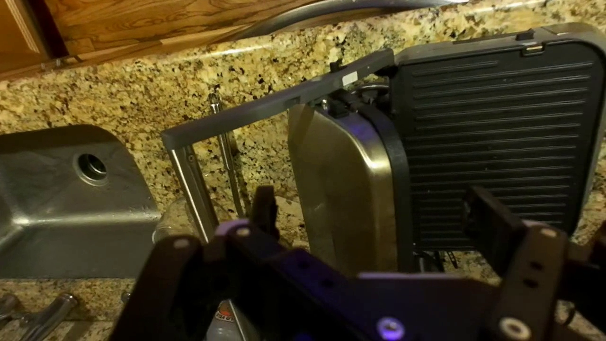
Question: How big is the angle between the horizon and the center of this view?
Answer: 60 deg

